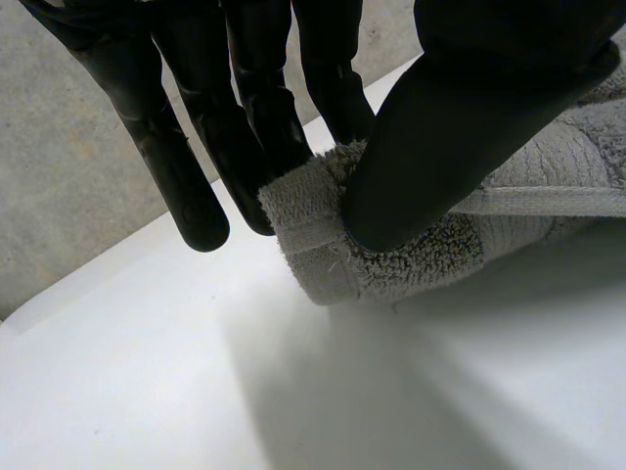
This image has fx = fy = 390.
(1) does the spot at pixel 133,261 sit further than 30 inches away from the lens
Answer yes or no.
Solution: No.
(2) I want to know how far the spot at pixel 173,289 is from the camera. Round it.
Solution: 14 inches.
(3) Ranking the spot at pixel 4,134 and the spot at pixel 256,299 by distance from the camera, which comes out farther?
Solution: The spot at pixel 4,134.
